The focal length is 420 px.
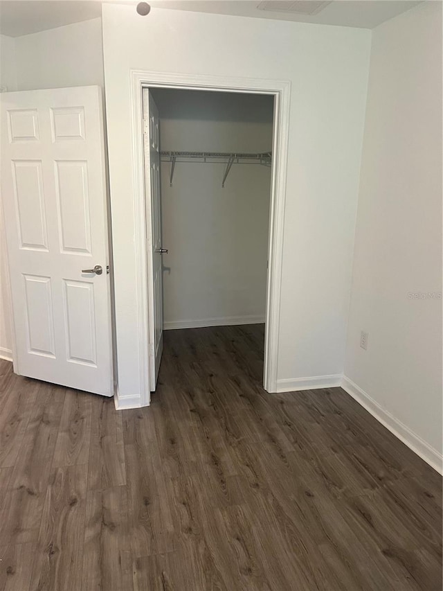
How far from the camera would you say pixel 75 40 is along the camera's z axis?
2717 mm

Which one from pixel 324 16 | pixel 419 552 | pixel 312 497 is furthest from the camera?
pixel 324 16

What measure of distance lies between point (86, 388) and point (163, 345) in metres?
1.12

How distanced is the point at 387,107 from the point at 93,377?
8.88 ft

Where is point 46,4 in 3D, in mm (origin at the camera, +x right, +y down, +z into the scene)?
(-1013, -1685, 2418)

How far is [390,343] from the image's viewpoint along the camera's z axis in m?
2.74

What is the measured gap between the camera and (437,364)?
2.33 meters

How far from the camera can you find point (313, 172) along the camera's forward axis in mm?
2885

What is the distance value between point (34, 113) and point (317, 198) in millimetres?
1996

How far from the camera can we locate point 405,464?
93.9 inches

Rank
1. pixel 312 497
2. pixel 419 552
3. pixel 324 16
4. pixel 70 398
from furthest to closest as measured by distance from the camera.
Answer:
pixel 70 398
pixel 324 16
pixel 312 497
pixel 419 552

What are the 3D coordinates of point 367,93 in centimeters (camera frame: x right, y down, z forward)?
(99, -137, 284)

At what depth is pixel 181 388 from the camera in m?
3.25

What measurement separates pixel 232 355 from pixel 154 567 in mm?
2285

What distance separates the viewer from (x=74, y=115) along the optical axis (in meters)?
2.68

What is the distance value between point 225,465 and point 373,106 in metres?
2.47

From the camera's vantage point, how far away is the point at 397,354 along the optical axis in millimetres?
2668

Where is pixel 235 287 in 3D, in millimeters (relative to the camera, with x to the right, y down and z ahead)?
(160, -86, 4695)

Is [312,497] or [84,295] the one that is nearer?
[312,497]

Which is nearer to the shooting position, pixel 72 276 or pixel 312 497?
pixel 312 497

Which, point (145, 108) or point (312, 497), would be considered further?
point (145, 108)

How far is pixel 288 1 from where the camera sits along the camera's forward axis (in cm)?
234

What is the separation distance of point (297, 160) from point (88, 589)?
2.61 meters
